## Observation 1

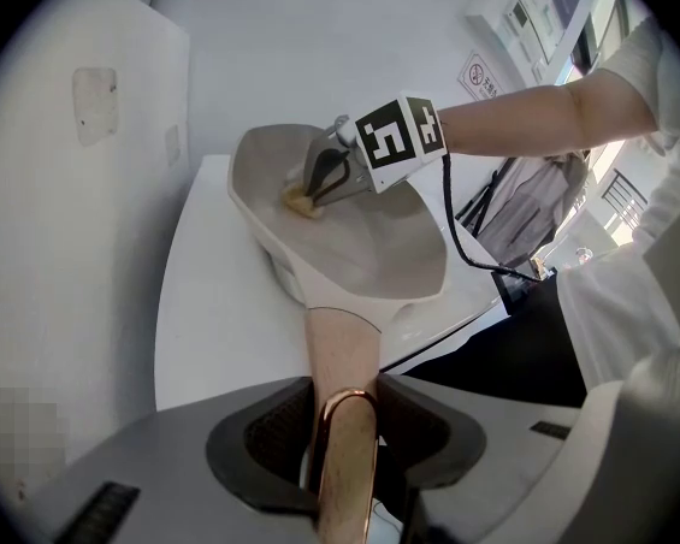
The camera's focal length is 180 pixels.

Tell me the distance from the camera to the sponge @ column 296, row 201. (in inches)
That's 10.4 in.

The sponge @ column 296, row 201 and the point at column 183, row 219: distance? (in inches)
approx 6.1 in

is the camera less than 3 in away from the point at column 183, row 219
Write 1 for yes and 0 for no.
0

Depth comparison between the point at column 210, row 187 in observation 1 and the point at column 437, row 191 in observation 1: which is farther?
The point at column 437, row 191 in observation 1 is deeper.

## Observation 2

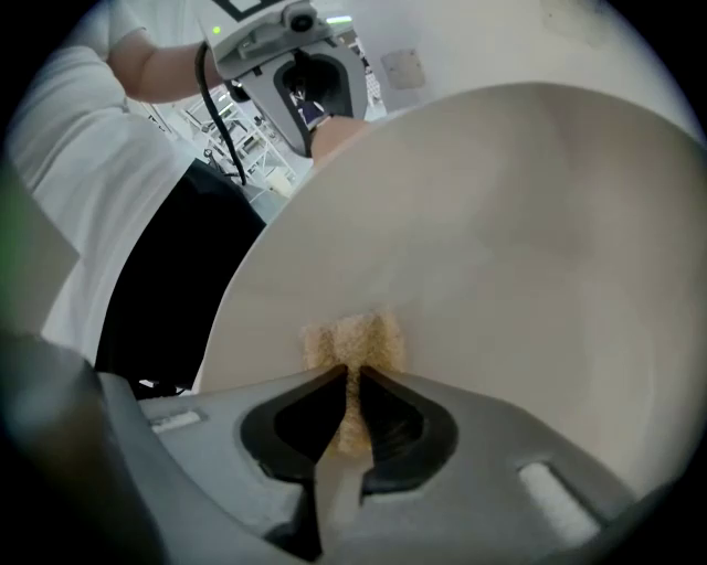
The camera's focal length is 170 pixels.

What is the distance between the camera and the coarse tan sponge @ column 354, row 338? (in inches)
Estimated at 4.5 in.

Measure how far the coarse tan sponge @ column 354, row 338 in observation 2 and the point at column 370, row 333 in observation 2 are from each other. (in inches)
About 0.5 in apart.

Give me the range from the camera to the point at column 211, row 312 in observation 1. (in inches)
Approximately 5.4 in.

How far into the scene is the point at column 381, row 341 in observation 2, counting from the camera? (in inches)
Around 4.4 in.

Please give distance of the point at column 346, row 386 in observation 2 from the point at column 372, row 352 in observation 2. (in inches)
It comes to 1.1 in.

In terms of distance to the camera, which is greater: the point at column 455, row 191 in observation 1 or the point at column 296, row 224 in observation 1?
The point at column 455, row 191 in observation 1 is the farther one.

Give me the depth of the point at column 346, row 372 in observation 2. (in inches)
About 3.8 in from the camera.

